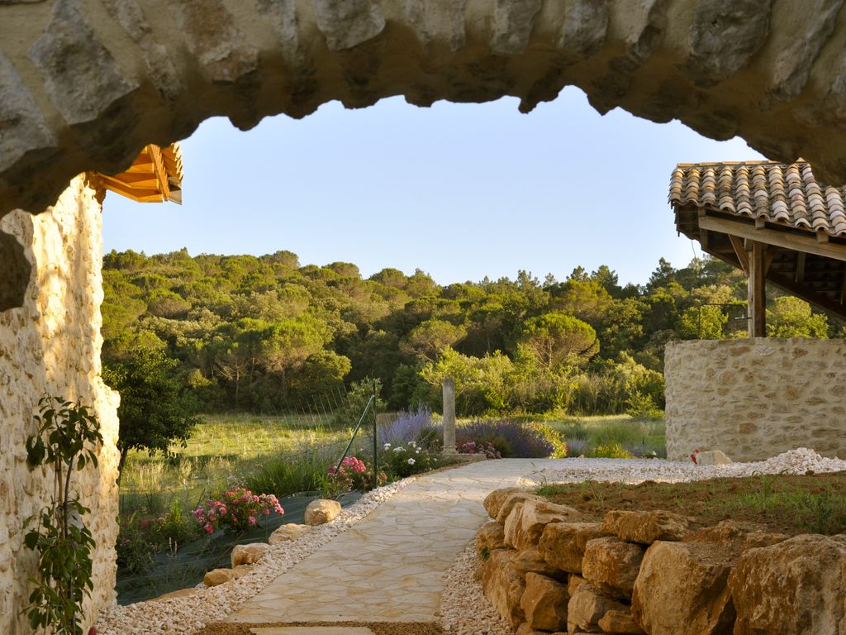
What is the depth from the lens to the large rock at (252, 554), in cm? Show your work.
Edges: (230, 557), (268, 550)
True size parallel to the image plane ≈ 31.1 cm
Apparent size = √((268 − 230)² + (557 − 550)²) = 39 px
Focal length ≈ 810 px
Distance from the camera = focal length × true size / apparent size = 810 × 31.1 / 39 = 645.9 cm
